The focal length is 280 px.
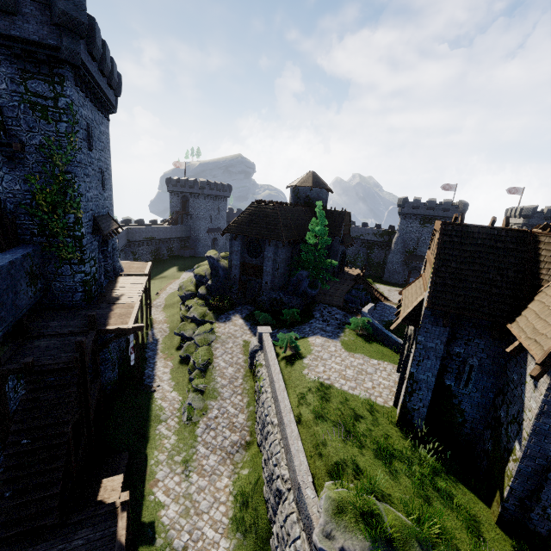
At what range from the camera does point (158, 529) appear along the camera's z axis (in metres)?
11.5

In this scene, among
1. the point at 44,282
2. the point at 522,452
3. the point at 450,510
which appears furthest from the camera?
the point at 44,282

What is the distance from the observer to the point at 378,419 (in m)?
12.8

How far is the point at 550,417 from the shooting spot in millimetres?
7590

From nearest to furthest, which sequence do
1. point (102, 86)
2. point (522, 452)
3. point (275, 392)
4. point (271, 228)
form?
point (522, 452), point (275, 392), point (102, 86), point (271, 228)

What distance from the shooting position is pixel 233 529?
38.6ft

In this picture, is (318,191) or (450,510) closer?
(450,510)

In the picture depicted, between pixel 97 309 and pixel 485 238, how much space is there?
69.7 feet

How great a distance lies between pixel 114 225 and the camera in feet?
76.4

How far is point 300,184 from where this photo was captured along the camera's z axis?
122ft

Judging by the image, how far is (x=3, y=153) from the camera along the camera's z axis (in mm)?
14547

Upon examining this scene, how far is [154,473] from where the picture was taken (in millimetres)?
13812

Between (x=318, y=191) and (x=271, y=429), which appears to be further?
(x=318, y=191)

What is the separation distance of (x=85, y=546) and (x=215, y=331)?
16.6 meters

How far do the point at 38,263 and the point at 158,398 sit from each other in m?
11.1

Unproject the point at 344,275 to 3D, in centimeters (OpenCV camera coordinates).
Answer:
(1020, -6, 4056)

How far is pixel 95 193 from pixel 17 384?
12803 millimetres

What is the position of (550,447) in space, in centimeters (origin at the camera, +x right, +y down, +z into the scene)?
(770, 481, 771)

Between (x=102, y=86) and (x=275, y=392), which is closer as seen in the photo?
(x=275, y=392)

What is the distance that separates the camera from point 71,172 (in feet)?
52.4

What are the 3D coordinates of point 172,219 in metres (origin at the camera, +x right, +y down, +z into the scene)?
(-22.80, -12.50, 61.06)

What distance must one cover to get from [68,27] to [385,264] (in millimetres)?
59591

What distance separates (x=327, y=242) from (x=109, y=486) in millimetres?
23450
